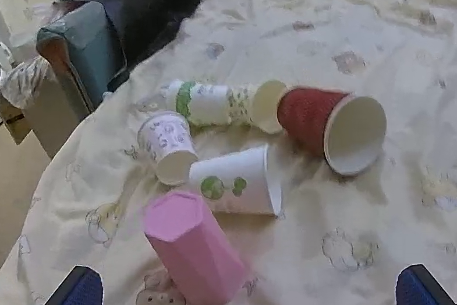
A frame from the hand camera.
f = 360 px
If you index the photo as a matrix with rows counted from the top, does the patterned white cup at (164, 138) sit in a later row than the pink cup at (206, 269)?
A: yes
B: no
-> B
If y coordinates were measured upward from the bottom edge of the photo, which of the patterned white cup at (164, 138) or the pink cup at (206, 269) would have the larger y?
A: the pink cup
B: the patterned white cup
-> B
If the patterned white cup at (164, 138) were picked up and set down right beside the pink cup at (206, 269), would it have moved mostly away from the camera or toward the camera?
A: away from the camera
B: toward the camera
-> B
